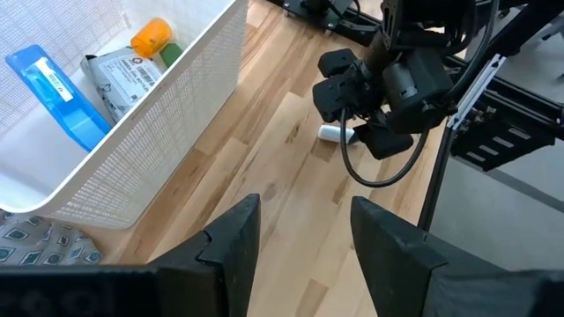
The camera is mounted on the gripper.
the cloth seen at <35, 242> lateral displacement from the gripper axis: Left 34 centimetres.
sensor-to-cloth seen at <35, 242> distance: 38 centimetres.
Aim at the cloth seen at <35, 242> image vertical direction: Down.
